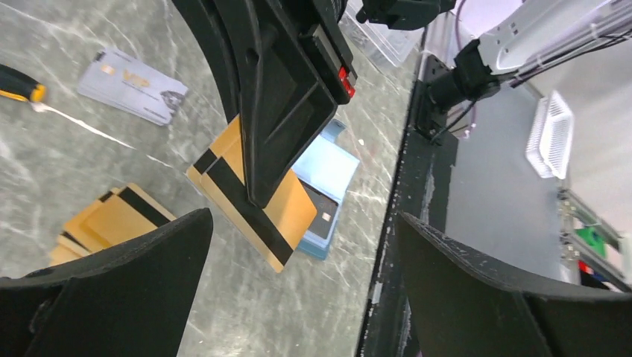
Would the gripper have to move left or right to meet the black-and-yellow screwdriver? I'd say left.
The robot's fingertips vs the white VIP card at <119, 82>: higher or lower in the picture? In the picture, the robot's fingertips appear lower than the white VIP card at <119, 82>.
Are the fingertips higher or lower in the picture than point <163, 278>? In the picture, the fingertips appear higher than point <163, 278>.
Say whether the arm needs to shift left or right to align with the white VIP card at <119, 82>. Pretty sure it's left.
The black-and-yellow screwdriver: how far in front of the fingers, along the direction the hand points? Still 153 millimetres.
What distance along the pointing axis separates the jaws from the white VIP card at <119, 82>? 208 millimetres in the pointing direction.
